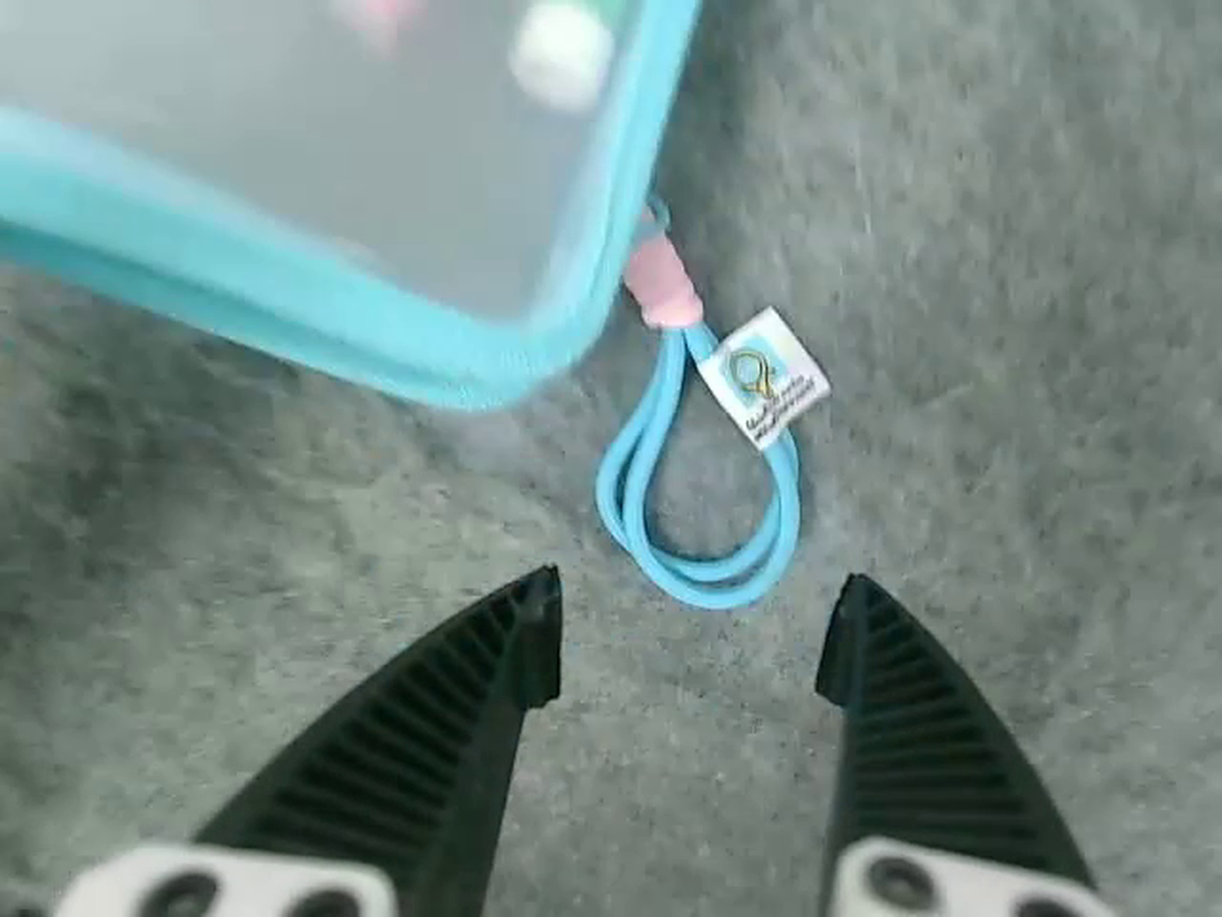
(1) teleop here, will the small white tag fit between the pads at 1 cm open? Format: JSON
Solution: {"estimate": false}
